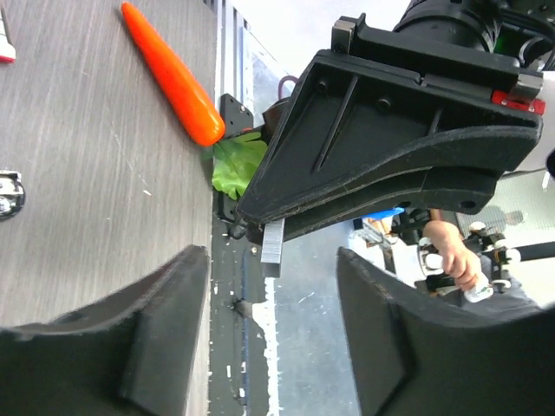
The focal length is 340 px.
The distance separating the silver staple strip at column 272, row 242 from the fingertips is 11 millimeters.
